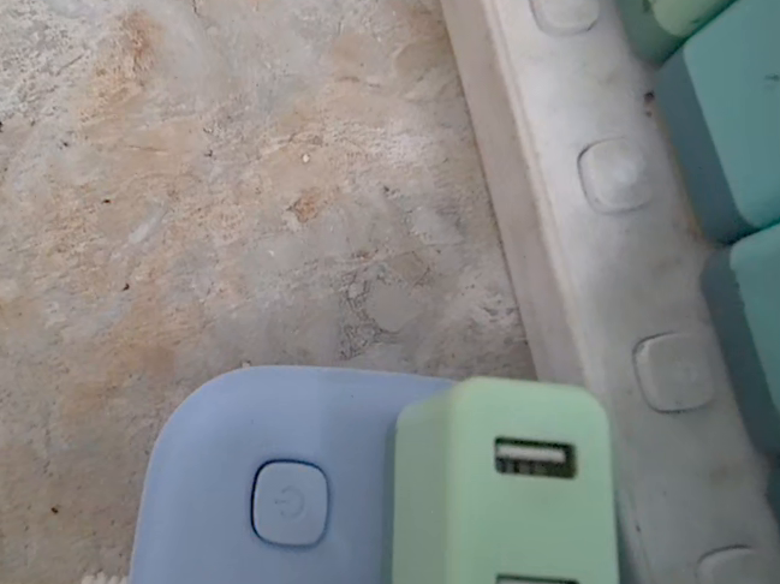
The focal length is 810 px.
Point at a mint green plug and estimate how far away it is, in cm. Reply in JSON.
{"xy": [505, 566], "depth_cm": 11.7}
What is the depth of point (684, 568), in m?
0.16
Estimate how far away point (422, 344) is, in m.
0.19
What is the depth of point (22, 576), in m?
0.17
